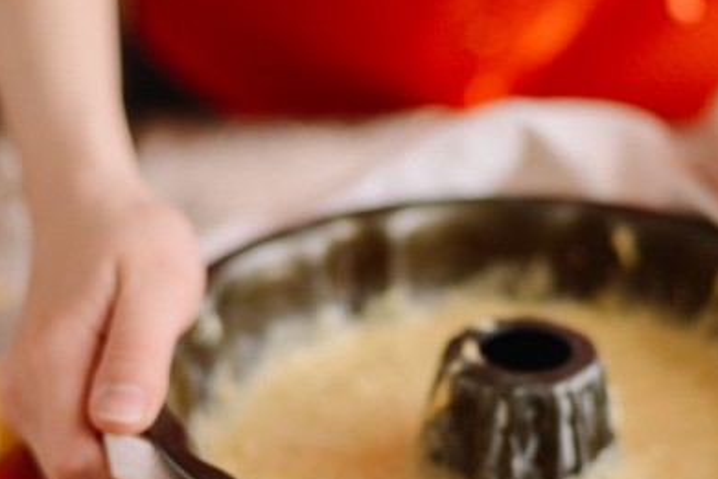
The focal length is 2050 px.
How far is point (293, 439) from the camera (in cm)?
75.1
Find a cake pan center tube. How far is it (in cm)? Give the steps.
Position in the image: (516, 408)
Endpoints: (429, 461), (597, 356)
Span in pixels = sqrt((597 - 429)^2 + (461 - 356)^2) = 198 px
Physical span: about 6.8 cm
Depth = focal length * physical span / span in pixels = 2050 * 6.8 / 198 = 70.4 cm
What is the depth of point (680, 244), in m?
0.795
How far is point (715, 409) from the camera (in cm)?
76.2
